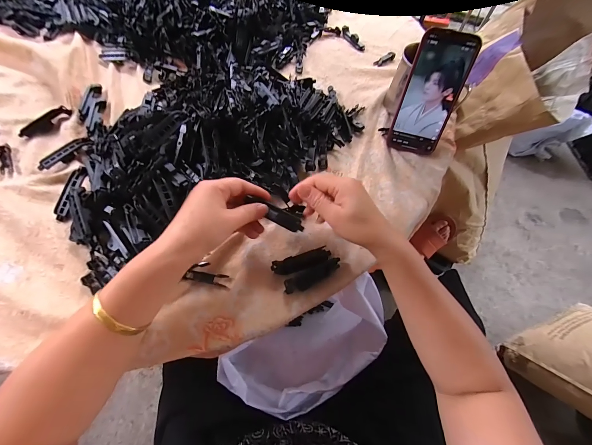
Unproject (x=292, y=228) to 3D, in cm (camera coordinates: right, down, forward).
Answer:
(-0.5, 0.7, 31.1)

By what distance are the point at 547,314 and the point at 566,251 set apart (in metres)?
0.253

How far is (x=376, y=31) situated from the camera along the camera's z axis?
22.77 inches

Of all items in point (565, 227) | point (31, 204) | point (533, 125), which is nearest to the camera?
point (31, 204)

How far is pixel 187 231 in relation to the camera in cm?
24.3

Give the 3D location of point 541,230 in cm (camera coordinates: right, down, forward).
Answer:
(97.8, 3.3, 106.0)

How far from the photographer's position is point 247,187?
0.301 m

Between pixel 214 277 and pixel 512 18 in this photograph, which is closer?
pixel 214 277

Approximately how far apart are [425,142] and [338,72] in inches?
8.72

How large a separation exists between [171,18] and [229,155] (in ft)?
1.033

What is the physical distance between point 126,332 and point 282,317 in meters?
0.153

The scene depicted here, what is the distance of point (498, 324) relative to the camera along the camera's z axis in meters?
0.994

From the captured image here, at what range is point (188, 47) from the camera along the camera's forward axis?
0.477 meters

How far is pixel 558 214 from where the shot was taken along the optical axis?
1.055 meters

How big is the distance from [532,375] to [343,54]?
1185 mm

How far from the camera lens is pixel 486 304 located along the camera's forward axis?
3.349 ft

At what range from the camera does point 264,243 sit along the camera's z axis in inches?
13.48

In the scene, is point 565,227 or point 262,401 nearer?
point 262,401

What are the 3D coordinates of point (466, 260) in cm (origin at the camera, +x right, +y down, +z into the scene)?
(50.9, 11.4, 79.3)

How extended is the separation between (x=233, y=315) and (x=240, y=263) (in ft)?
0.202

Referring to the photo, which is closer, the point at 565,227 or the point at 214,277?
the point at 214,277

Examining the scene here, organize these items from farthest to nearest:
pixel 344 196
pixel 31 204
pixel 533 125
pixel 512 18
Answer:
pixel 512 18 > pixel 533 125 > pixel 31 204 > pixel 344 196

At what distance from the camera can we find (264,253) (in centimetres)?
33.7
